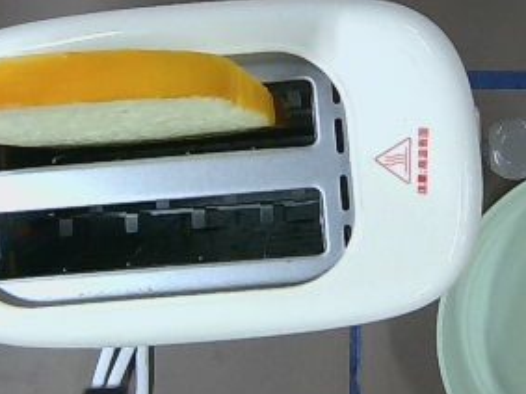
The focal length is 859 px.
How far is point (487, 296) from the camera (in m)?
0.492
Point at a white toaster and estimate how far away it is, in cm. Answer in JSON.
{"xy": [398, 270], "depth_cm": 32.6}
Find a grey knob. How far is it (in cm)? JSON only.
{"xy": [517, 144], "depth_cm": 33.9}
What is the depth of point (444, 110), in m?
0.323
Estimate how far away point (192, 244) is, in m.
0.352
